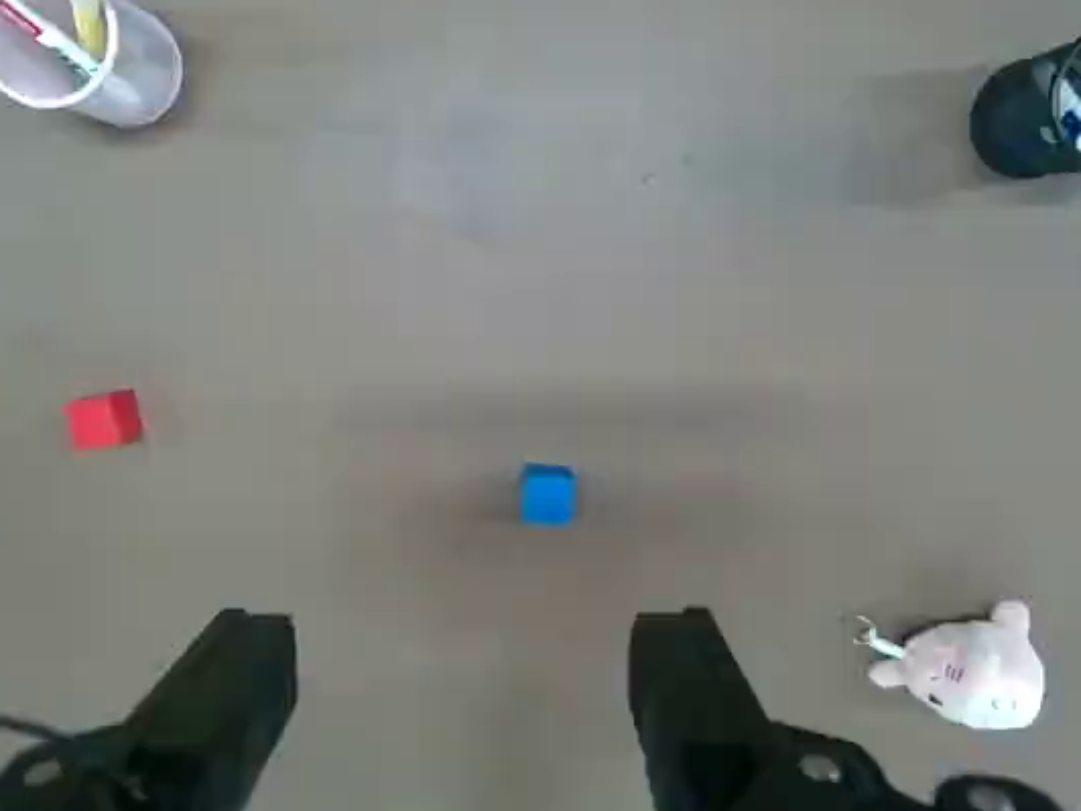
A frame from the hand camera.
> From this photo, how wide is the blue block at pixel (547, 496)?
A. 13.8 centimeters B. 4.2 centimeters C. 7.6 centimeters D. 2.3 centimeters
B
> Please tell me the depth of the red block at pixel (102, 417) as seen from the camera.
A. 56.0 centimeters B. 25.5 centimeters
A
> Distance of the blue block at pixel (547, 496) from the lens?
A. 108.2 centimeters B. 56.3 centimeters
B
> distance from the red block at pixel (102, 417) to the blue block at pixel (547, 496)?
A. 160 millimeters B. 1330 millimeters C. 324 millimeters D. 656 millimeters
C
